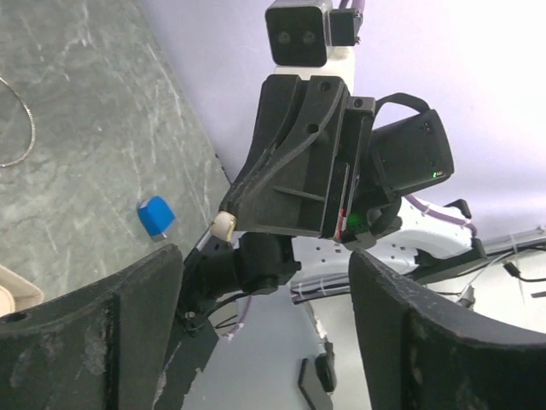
Input: Give an estimate of the distance between the veined table at [88, 128] and the point at [145, 67]. Give it in cm. Number only.
Output: 19.9
Input: Give me the depth of the point at [515, 313]. Give it in cm. Number only.
Output: 85.0
Input: what is distance of the point at [413, 339] to the camera
Give it in cm. Number only.
Output: 7.3
Input: Distance of the blue block at [157, 215] relative to the point at [528, 239] in cm? Number only.
Output: 67.9
Input: How distant is the point at [515, 313] from the point at [363, 146] in cm? Number only.
Output: 83.6
Input: Depth estimate for the point at [419, 247], please. Give it in cm. Number only.
Output: 47.4
Input: Relative to the camera, is the point at [528, 239] nearer than the blue block at [157, 215]?
Output: no
